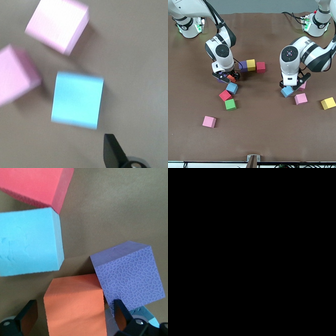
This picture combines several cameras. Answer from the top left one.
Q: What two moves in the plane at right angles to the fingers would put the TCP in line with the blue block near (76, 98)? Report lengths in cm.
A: right: 3.3 / up: 2.1
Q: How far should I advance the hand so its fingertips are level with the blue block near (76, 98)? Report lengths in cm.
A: 8.0
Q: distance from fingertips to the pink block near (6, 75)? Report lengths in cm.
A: 13.0
